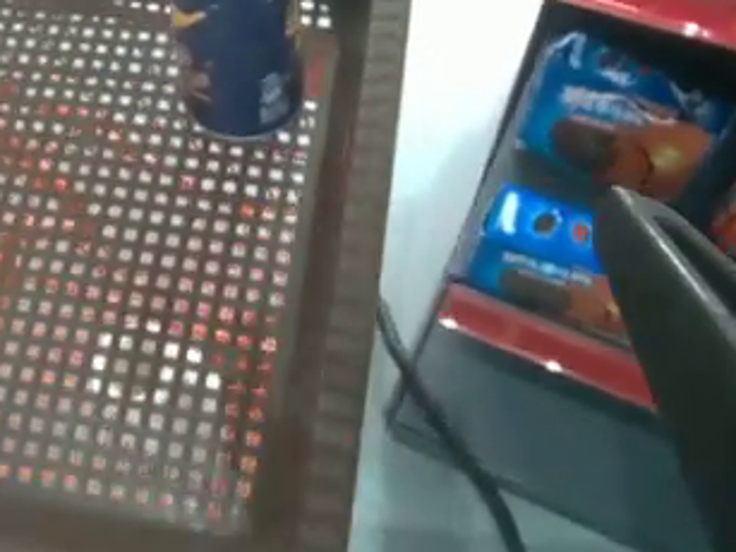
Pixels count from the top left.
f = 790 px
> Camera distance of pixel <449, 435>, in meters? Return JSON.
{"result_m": 1.058}
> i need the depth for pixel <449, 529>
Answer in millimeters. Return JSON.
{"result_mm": 1088}
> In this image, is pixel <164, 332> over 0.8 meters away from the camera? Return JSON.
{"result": false}
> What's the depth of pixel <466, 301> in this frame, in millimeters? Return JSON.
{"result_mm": 677}
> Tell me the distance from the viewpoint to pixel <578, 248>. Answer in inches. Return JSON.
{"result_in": 23.5}
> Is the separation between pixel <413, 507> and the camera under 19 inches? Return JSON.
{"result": false}
